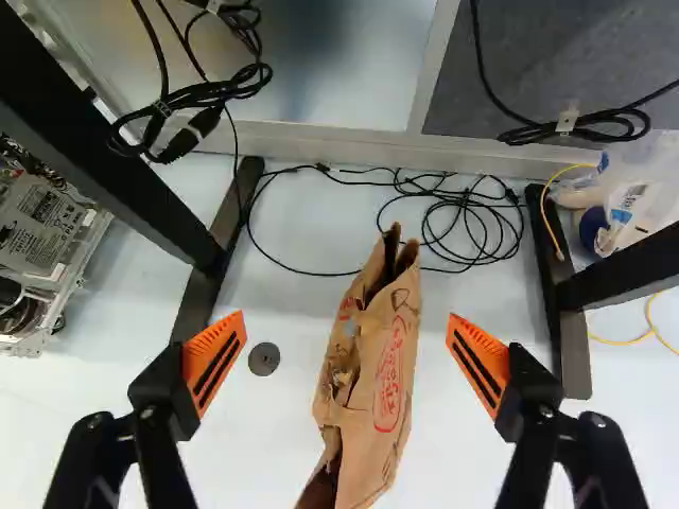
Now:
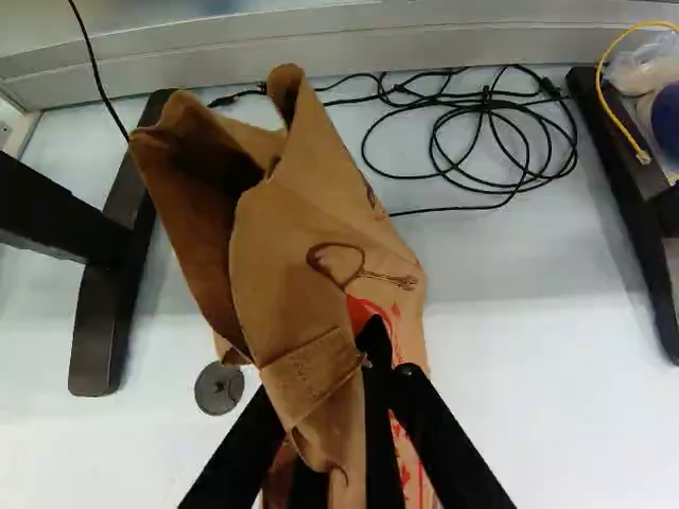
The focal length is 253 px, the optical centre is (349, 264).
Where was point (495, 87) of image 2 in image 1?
[474, 190]
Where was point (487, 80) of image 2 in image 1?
[469, 183]
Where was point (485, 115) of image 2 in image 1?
[462, 208]
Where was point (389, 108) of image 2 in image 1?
[399, 193]
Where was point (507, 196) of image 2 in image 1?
[467, 266]
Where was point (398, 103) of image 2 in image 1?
[406, 191]
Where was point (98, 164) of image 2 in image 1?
[199, 199]
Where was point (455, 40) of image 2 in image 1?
[449, 158]
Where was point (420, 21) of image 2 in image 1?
[427, 145]
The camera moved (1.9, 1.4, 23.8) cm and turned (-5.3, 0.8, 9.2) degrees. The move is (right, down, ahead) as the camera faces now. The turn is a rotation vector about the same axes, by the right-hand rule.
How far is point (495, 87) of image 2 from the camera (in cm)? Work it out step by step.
In image 1: (474, 190)
Lens distortion: small
Corrected for the turn = (474, 190) rotated by (5.3, -0.8, -9.2) degrees = (458, 145)
Disparity in y = 145 - 87 = 58 px
Pixels from centre = 145 - 264 = -119 px
Depth = (focal length * move down - pixels from centre * move ahead) / disparity = (253 * 1.4 - (-119) * 23.8) / 58 = (354.2 - (-2832.2)) / 58 = 3186.4 / 58 = 54.9 cm
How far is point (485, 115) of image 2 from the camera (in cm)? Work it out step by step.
In image 1: (462, 208)
Lens distortion: small
Corrected for the turn = (462, 208) rotated by (5.3, -0.8, -9.2) degrees = (448, 166)
Disparity in y = 166 - 115 = 51 px
Pixels from centre = 166 - 264 = -98 px
Depth = (focal length * move down - pixels from centre * move ahead) / disparity = (253 * 1.4 - (-98) * 23.8) / 51 = (354.2 - (-2332.4)) / 51 = 2686.6 / 51 = 52.7 cm
